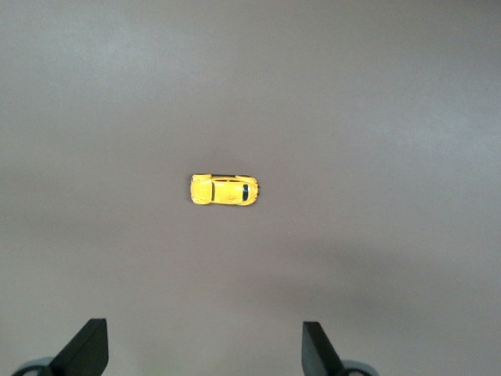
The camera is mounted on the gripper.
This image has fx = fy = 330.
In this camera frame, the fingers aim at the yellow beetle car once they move up.
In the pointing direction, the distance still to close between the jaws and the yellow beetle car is 35 cm.
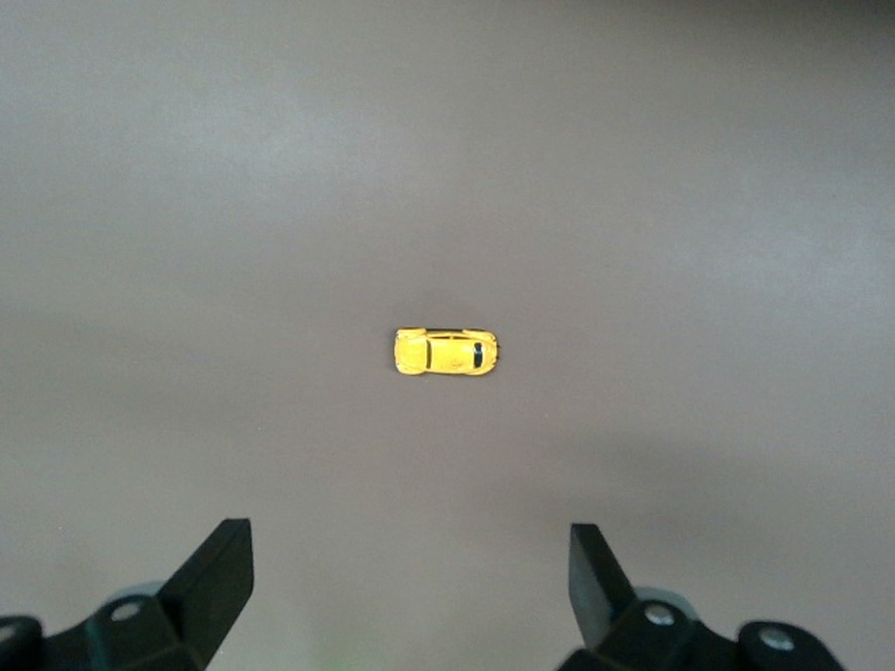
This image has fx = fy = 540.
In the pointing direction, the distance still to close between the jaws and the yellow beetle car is 38 cm.
